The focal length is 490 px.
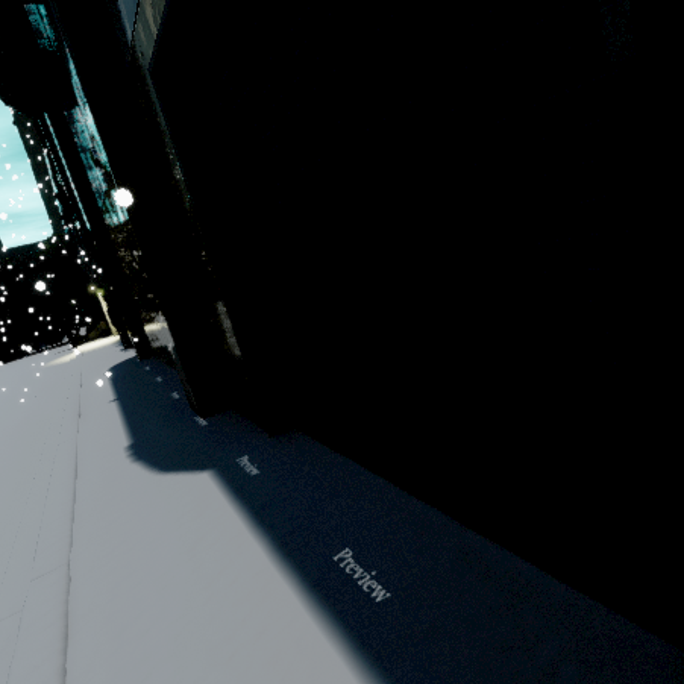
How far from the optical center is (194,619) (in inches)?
129

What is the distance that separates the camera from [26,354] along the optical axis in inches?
1572

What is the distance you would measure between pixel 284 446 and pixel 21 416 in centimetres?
1200

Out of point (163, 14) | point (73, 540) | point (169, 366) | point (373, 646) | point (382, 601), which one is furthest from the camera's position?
point (169, 366)

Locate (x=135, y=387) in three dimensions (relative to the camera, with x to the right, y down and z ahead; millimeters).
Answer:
(-5199, 1175, 12080)

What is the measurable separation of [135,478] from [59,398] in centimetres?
1062

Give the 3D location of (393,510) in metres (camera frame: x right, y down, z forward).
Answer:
(0.41, 1.38, 3.92)

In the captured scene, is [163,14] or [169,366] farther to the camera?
[169,366]

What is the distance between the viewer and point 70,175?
15363mm

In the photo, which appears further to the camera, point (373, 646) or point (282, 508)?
point (282, 508)

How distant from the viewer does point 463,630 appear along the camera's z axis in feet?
8.62

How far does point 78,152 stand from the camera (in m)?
15.4

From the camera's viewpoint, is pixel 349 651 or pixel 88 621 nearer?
pixel 349 651

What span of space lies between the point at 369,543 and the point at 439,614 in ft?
2.87

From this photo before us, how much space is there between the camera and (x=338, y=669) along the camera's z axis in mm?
2586

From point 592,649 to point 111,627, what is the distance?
3.12 meters

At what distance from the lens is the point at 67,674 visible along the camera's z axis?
309 cm

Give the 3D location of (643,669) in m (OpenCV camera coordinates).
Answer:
(1.36, 1.48, 2.18)

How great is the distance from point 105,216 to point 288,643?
15.3 metres

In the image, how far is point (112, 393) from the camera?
39.8ft

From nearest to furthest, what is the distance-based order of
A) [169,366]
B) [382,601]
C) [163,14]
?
[382,601] → [163,14] → [169,366]

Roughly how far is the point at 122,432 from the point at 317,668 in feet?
22.4

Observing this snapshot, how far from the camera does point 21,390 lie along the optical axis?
19.6 meters
